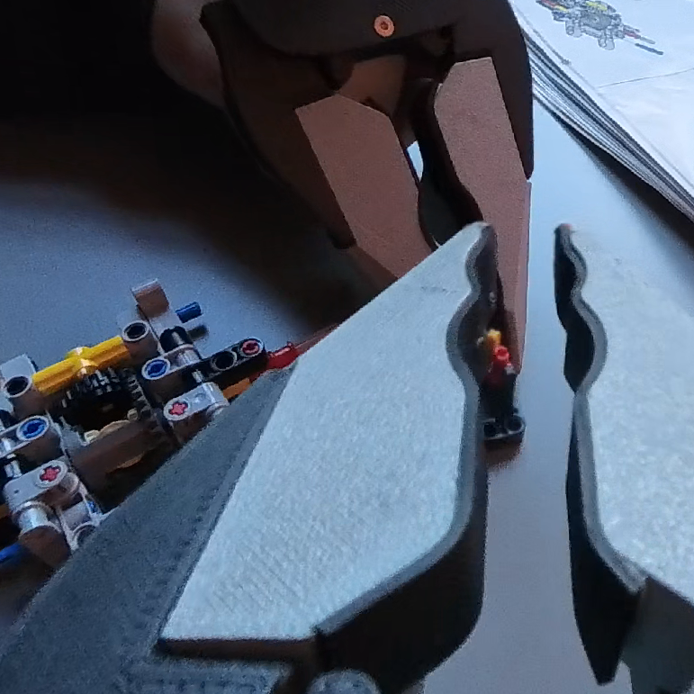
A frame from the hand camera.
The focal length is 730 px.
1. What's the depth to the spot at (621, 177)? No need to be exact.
Along the camera's viewing axis, the spot at (621, 177) is 29 centimeters out.
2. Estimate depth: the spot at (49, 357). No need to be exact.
From the lens, the spot at (49, 357) is about 26 centimeters away.
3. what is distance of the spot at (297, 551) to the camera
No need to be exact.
The z-distance from the camera to the spot at (297, 551) is 8 centimeters.
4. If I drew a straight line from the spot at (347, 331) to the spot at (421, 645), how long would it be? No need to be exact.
The distance of the spot at (347, 331) from the spot at (421, 645) is about 5 centimeters.
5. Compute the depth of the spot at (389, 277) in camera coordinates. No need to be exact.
From where the picture was taken, the spot at (389, 277) is about 22 centimeters away.
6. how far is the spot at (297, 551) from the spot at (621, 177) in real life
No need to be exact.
A straight line from the spot at (621, 177) to the spot at (297, 551) would be 27 centimeters long.
